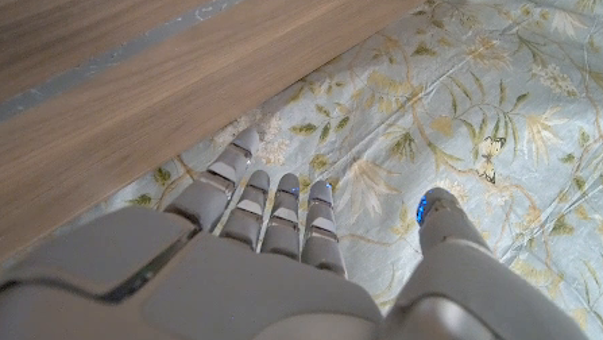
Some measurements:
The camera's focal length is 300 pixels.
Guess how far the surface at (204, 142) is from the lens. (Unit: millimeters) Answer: 520 mm
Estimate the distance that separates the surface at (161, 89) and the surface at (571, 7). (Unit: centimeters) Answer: 94.8 cm
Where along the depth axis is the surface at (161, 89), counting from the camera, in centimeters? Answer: 34.0 cm
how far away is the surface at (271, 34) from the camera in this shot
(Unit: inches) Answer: 15.6 in
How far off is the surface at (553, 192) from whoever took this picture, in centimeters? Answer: 58.8 cm
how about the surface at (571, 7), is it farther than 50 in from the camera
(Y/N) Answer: N
